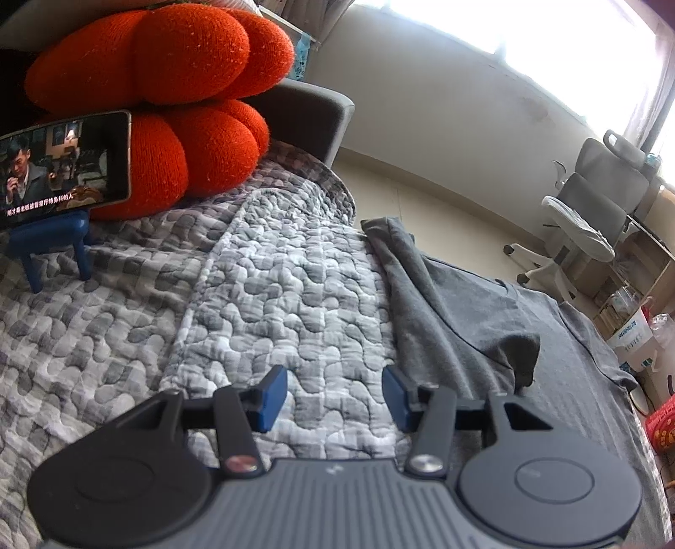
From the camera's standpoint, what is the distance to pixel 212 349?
197 mm

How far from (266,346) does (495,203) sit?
2.285 metres

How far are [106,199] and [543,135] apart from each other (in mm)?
2400

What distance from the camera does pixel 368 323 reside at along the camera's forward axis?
0.835ft

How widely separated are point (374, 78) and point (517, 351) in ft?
6.456

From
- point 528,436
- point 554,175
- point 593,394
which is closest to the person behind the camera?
point 528,436

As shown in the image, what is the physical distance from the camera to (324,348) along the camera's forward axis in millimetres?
224

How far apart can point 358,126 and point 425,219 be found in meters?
0.783

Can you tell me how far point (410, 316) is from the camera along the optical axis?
0.863 feet

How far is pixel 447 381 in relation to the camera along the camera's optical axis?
0.734ft

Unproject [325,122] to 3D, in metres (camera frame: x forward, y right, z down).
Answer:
(0.483, -0.013, -0.299)

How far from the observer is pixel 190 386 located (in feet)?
0.565

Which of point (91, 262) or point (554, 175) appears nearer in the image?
point (91, 262)

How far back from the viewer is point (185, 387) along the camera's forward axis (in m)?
0.172

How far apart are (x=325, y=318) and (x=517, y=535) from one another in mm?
213

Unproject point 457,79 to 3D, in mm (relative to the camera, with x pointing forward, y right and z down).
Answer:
(1537, 791, -1378)

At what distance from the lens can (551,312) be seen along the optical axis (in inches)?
16.24

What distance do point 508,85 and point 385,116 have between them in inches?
35.08

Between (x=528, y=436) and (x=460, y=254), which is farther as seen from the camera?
(x=460, y=254)

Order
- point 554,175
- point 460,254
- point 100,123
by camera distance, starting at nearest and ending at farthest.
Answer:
point 100,123 → point 460,254 → point 554,175

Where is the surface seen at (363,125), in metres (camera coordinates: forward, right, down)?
(1.828, 0.193, -1.114)

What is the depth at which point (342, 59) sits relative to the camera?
5.115 ft

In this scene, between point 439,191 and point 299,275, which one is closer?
point 299,275
